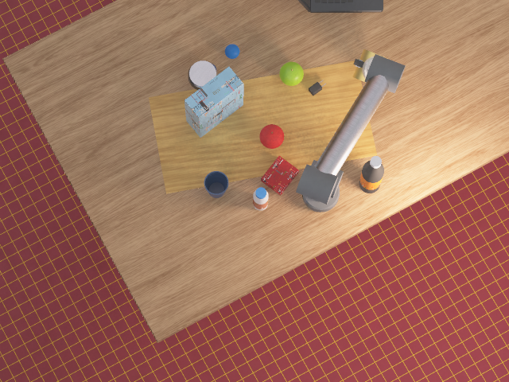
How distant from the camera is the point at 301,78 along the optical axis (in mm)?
4826

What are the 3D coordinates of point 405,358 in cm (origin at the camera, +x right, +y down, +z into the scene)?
(47.9, 53.2, 538.7)

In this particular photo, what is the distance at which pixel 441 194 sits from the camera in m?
5.524

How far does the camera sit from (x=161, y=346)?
17.681 ft

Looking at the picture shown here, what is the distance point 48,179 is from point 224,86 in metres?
1.076

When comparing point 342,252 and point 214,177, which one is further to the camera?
point 342,252

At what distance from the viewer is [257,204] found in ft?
15.487

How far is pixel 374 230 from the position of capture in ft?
18.018

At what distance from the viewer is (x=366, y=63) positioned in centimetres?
467.5

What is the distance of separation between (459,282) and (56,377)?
1.322m

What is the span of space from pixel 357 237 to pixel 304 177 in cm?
114.0

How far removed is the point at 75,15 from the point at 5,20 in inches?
9.19

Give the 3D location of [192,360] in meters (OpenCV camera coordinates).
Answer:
(-0.198, 0.538, 5.379)

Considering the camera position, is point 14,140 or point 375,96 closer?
point 375,96

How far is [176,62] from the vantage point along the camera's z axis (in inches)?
192.24

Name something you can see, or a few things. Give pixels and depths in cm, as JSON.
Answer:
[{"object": "box", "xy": [279, 175], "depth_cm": 477.3}, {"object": "bottle", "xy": [371, 175], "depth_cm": 463.7}]

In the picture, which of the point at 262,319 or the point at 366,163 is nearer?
the point at 366,163

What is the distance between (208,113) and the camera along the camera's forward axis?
4668 mm
